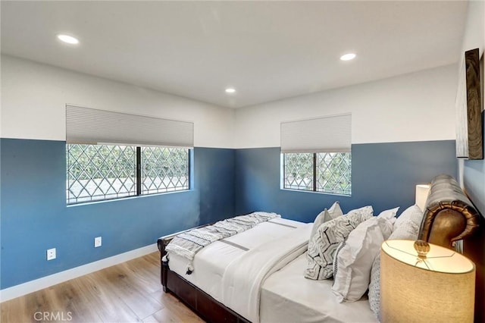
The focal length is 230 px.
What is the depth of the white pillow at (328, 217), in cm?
191.2
